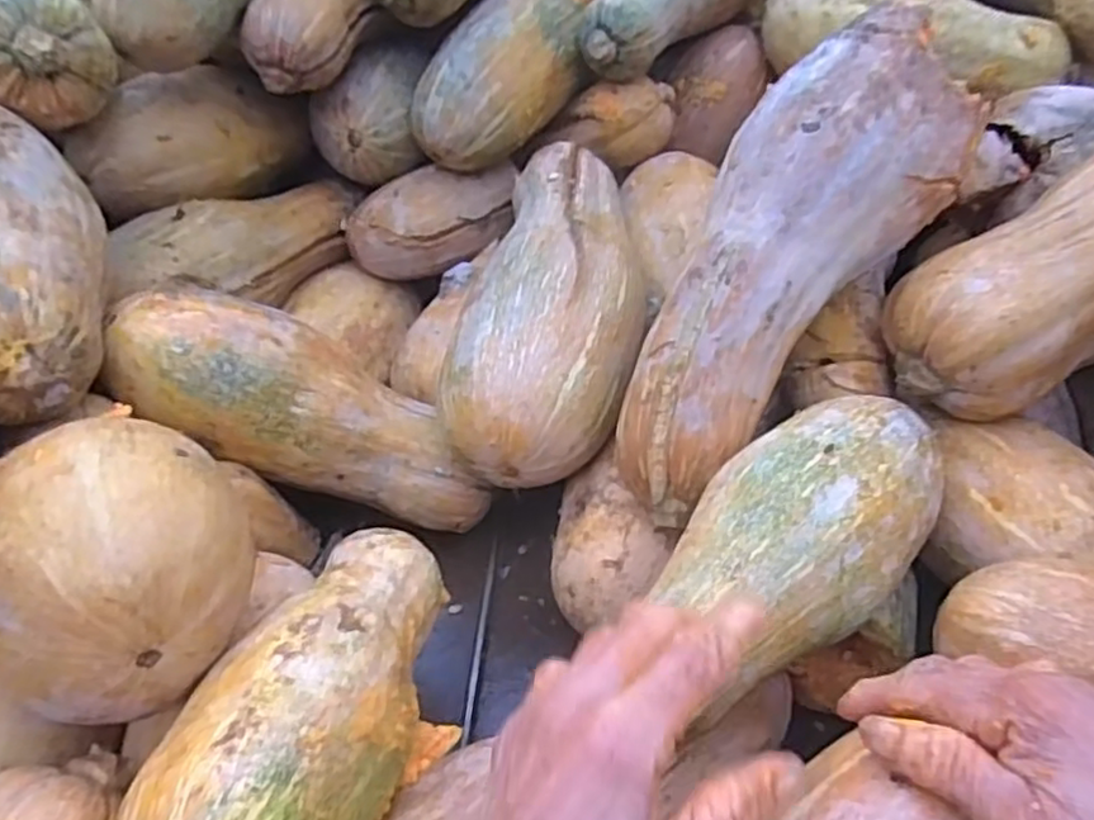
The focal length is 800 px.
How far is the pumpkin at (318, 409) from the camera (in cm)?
62.6
